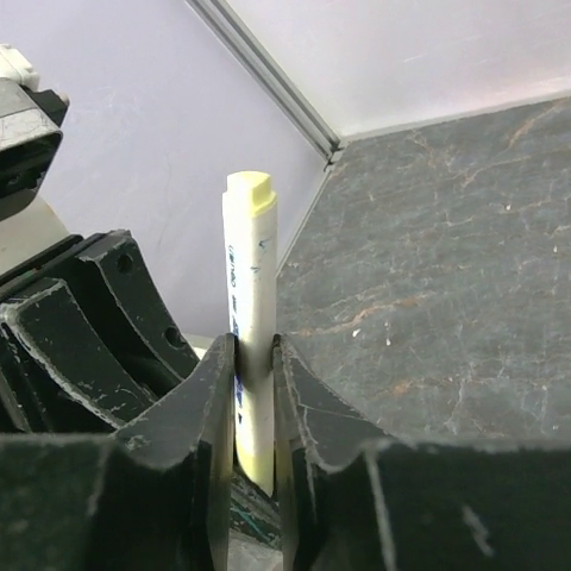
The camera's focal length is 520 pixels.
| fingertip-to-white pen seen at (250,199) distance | 2 inches |
